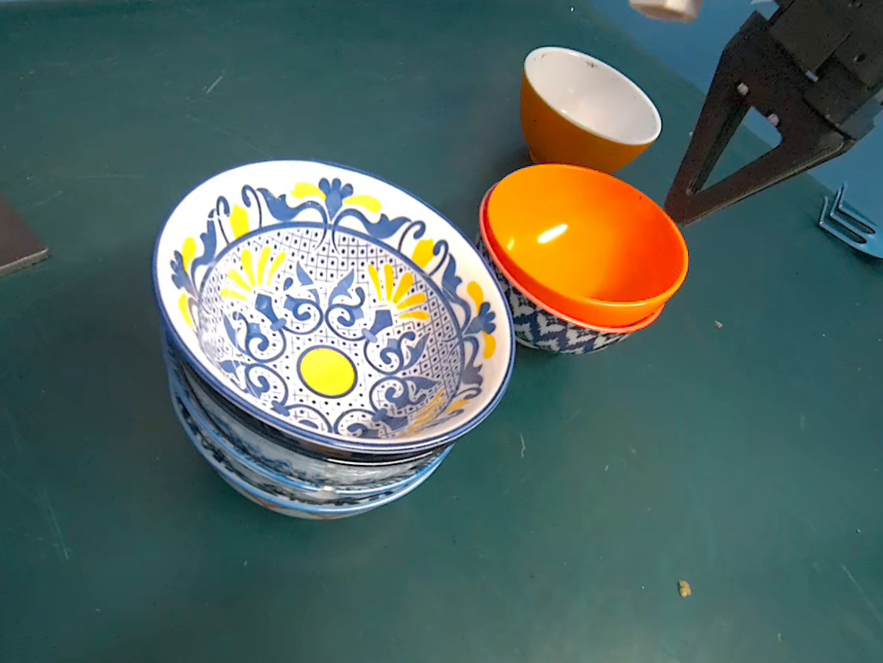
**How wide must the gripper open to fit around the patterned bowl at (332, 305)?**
11.6cm.

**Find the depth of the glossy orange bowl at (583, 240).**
31.8cm.

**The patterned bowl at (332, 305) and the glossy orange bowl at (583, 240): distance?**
17.9cm.

